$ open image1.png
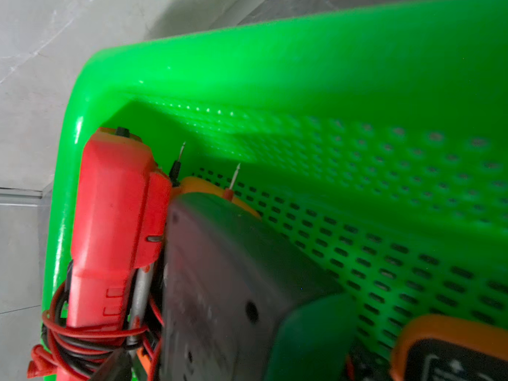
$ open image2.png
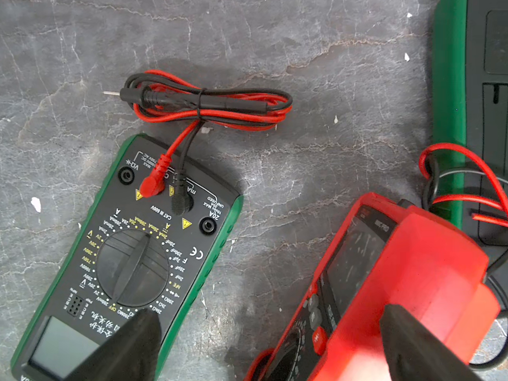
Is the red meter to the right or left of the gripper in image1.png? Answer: left
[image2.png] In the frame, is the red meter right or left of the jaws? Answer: right
